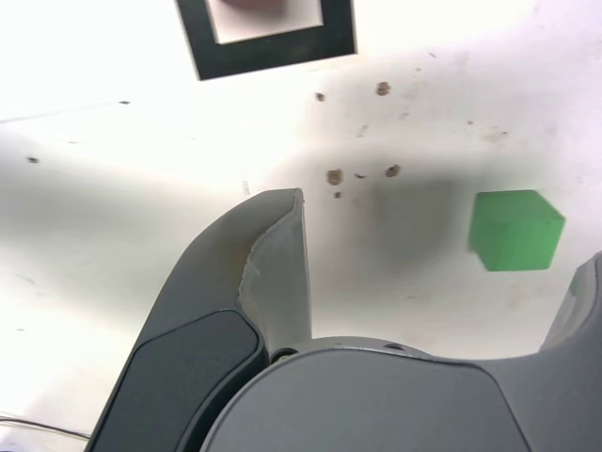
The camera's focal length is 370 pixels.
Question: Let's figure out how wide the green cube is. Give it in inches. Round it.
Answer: 2

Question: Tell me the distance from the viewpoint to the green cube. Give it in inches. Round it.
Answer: 9

